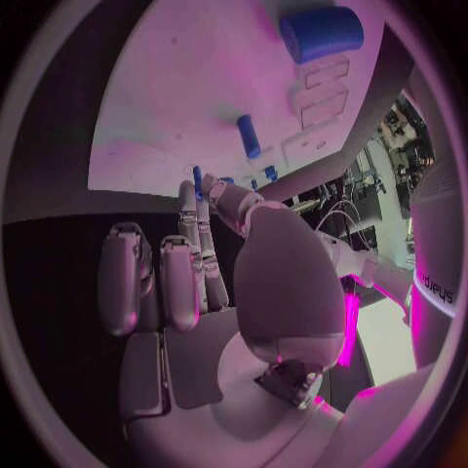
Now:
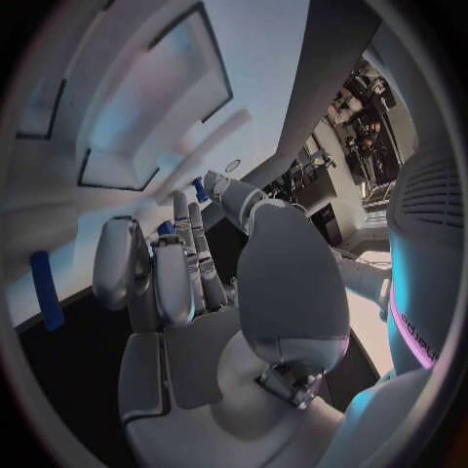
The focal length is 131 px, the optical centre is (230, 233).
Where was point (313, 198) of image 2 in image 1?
[360, 216]
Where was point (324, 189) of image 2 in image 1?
[371, 210]
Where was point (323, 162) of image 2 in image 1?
[373, 182]
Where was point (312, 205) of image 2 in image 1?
[357, 222]
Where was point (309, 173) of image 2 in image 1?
[359, 189]
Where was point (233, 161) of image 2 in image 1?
[321, 142]
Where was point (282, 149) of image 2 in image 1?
[344, 148]
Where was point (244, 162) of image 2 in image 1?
[324, 147]
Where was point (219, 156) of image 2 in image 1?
[318, 135]
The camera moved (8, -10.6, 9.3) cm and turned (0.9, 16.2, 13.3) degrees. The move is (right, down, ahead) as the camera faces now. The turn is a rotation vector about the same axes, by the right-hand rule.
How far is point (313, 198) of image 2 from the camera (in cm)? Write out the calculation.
Match in image 1: (360, 216)
Lens distortion: too large to triangulate
Depth by eye ≈ 127.5 cm
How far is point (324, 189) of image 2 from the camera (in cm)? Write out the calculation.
Match in image 1: (371, 210)
Lens distortion: too large to triangulate
Depth by eye ≈ 116.7 cm
